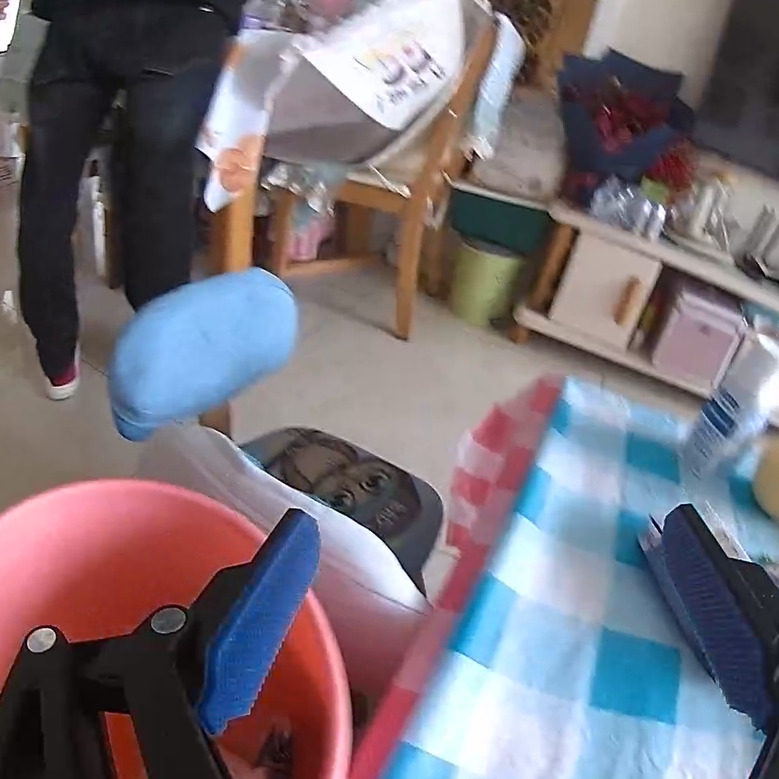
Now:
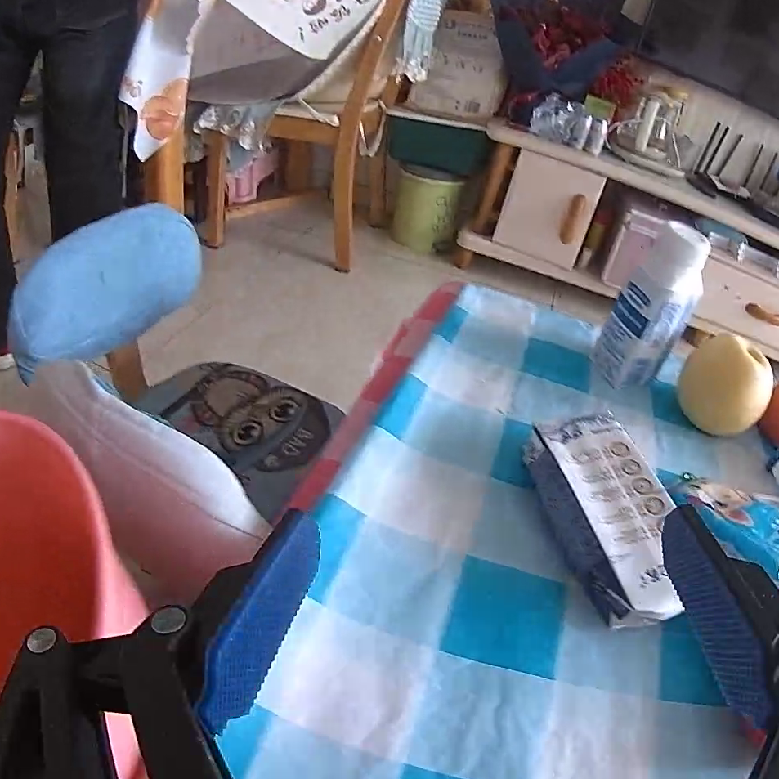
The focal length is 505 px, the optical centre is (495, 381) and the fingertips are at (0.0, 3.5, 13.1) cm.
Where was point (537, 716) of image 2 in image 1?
[666, 755]
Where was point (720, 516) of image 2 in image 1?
out of view
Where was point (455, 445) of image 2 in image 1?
[582, 531]
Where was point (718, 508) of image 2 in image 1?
out of view
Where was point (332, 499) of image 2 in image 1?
[489, 579]
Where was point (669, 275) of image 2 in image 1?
[756, 383]
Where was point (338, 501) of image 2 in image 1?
[494, 581]
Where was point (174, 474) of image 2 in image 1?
[341, 555]
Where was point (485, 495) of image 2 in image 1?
[611, 575]
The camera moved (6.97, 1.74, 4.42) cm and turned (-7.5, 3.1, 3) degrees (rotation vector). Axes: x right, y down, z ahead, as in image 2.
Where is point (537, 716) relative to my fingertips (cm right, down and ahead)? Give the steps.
Same point in image 1: (666, 755)
Lens distortion: too large to triangulate
Estimated depth: about 18.6 cm
Right of the camera: about 1.9 cm
Down from the camera: about 14.8 cm
Offset = (right, down, depth) - fingertips = (1.9, 14.8, 18.6) - (0.0, 3.5, 13.1) = (1.9, 11.3, 5.5) cm
Between the fingers? no
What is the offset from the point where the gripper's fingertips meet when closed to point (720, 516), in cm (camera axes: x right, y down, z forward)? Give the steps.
Same point in image 1: out of view, so can't triangulate
Estimated depth: about 26.2 cm
Right of the camera: about 13.0 cm
Down from the camera: about 7.7 cm
Offset = (right, down, depth) - fingertips = (13.0, 7.7, 26.2) - (0.0, 3.5, 13.1) = (13.0, 4.2, 13.1) cm
Between the fingers? no
